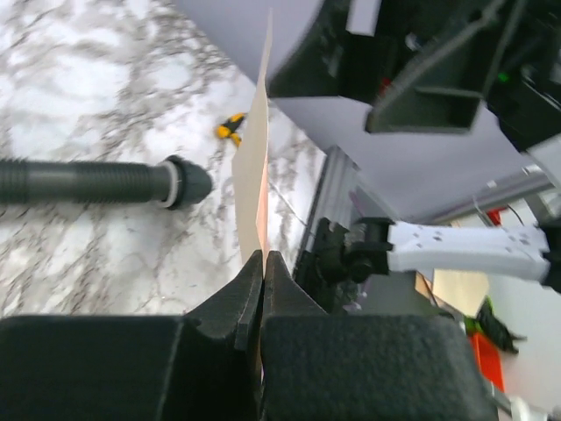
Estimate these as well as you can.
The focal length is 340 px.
Is point (482, 117) more remote from the camera than point (182, 134)? yes
When you look at this photo, can you tell me which of the two, point (405, 244) or point (447, 175), is positioned farther away from the camera that took it? point (447, 175)
what depth is point (414, 68) at
A rough figure will do. about 18 cm
What depth would a depth sensor at the camera report for point (185, 242)? A rough figure will do. about 46 cm
Give the 3D distance separating point (185, 242) and point (405, 244). A rough figure will do. about 31 cm
Can you tell how far point (136, 172) is from the camera? A rough figure will do. about 38 cm
